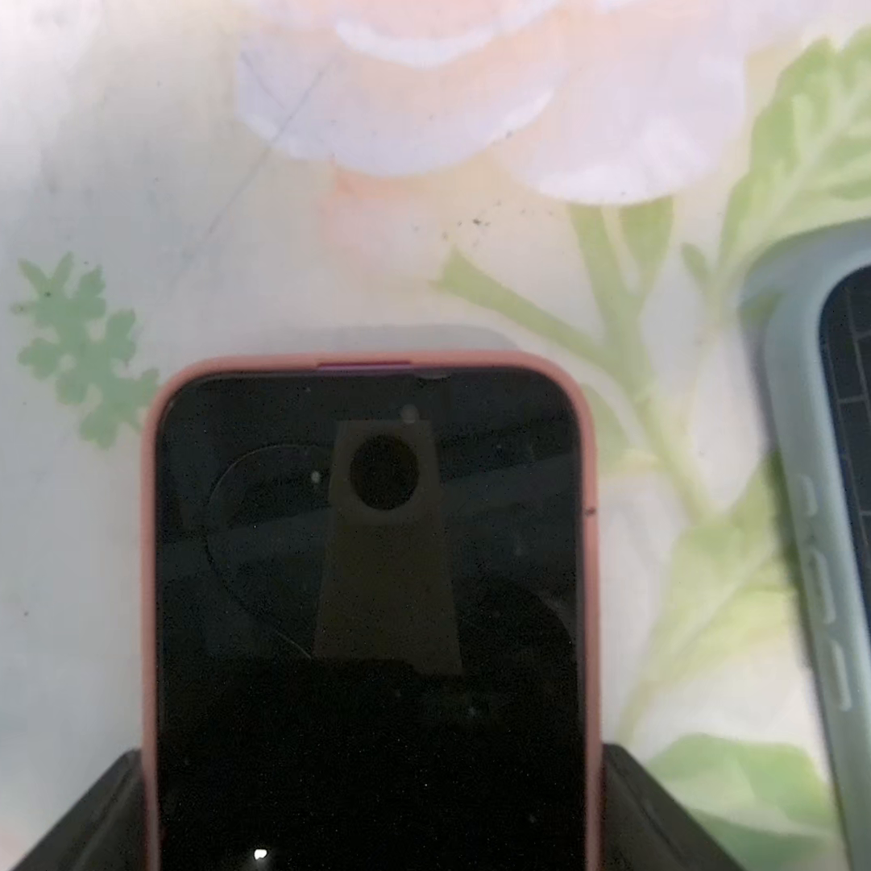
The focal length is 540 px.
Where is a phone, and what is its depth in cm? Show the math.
Pixel: (375, 749)
Endpoints: (143, 625), (596, 625)
Apparent size = 596 − 143 = 453 px
Real size ≈ 7.2 cm
Distance from the camera = focal length × real size / apparent size = 540 × 7.2 / 453 = 8.6 cm
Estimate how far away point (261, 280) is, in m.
0.096
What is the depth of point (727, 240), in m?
0.096
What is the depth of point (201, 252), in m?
0.096
